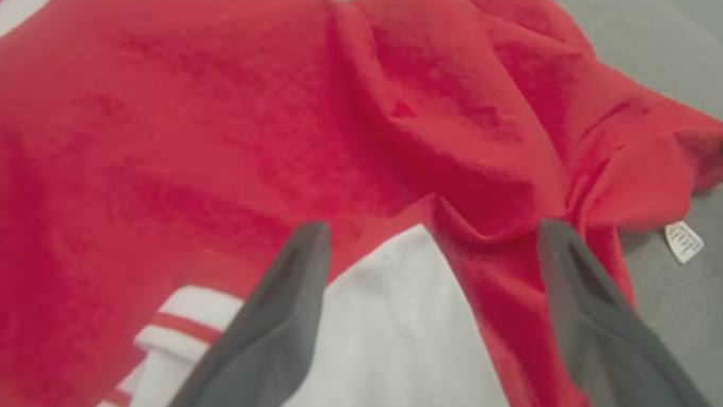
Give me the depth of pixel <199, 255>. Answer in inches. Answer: Approximately 6.3 inches
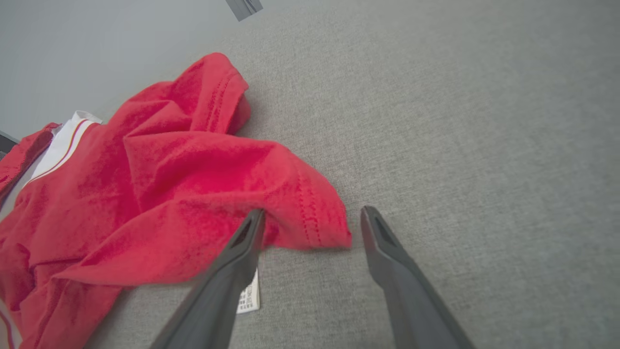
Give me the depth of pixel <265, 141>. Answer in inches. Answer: Approximately 4.8 inches
